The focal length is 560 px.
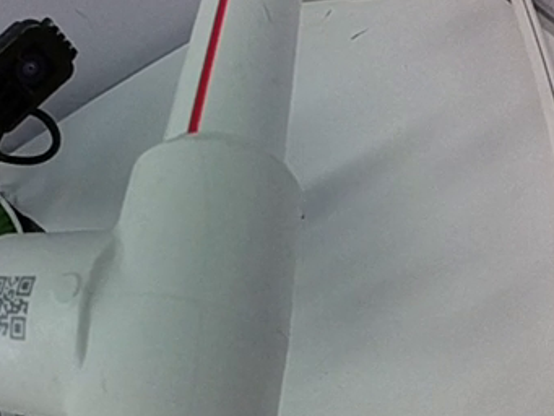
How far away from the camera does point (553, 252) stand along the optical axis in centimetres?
47.0

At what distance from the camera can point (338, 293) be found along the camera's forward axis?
1.659 feet

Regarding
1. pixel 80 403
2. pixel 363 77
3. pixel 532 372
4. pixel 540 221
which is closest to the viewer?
pixel 80 403

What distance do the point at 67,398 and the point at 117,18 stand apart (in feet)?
2.343

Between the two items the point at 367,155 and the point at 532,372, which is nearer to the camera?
the point at 532,372

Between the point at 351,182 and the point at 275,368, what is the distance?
491 millimetres

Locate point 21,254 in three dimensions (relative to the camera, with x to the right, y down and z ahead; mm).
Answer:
(-42, 7, 85)

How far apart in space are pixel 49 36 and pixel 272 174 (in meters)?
0.190

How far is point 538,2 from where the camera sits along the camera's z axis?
0.650 m

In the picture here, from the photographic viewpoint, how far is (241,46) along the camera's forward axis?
4.10 inches

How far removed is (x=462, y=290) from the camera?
18.73 inches

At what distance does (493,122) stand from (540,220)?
0.122 m

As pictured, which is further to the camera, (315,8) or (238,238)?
(315,8)

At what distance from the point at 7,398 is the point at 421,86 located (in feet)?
1.924

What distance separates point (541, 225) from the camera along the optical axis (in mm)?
487

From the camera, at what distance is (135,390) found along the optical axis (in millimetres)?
70

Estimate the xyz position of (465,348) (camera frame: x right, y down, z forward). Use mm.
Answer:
(162, 118, 449)

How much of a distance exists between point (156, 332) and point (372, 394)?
1.355ft

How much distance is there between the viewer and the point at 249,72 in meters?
0.102

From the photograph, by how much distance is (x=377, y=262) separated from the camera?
511 mm

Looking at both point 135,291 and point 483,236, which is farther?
point 483,236

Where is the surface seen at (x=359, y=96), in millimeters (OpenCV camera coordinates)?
(94, -125, 618)

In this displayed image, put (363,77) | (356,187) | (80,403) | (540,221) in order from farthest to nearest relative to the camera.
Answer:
(363,77) > (356,187) > (540,221) > (80,403)
